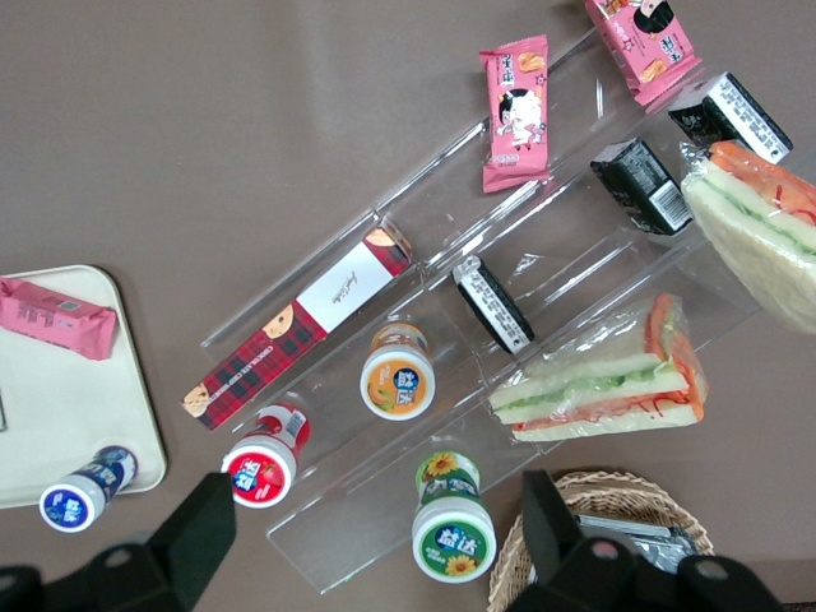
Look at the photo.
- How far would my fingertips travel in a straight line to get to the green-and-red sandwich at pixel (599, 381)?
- The straight-line distance between the gripper tips and the green-and-red sandwich at pixel (599, 381) is 184 millimetres.
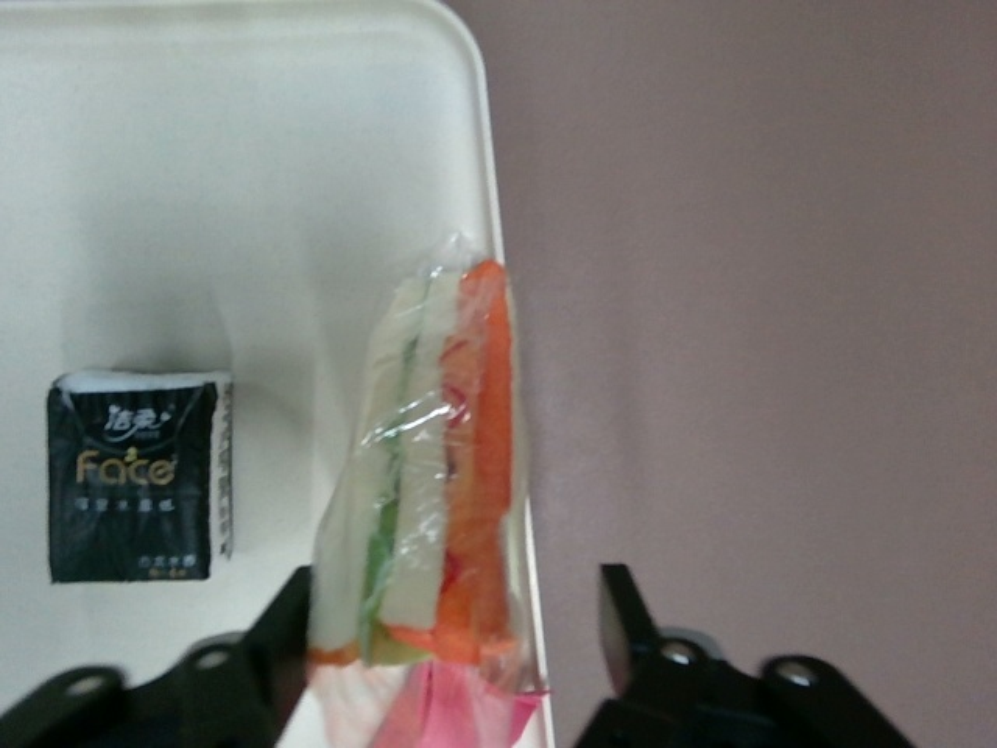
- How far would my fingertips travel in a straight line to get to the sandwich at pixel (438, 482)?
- The straight-line distance between the gripper tips and the sandwich at pixel (438, 482) is 30 millimetres.
